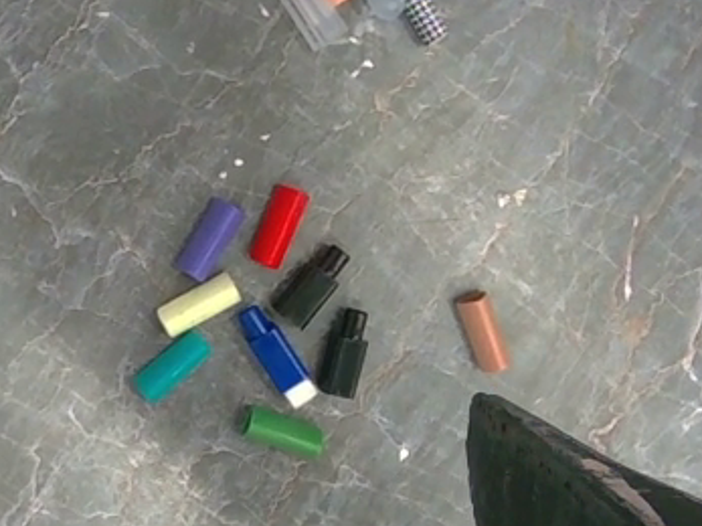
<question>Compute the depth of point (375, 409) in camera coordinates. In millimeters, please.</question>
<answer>349mm</answer>
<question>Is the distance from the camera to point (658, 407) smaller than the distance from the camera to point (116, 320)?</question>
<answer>No</answer>
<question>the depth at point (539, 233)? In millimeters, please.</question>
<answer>358mm</answer>
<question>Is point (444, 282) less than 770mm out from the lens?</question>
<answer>Yes</answer>
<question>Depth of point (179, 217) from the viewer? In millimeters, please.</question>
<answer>324mm</answer>
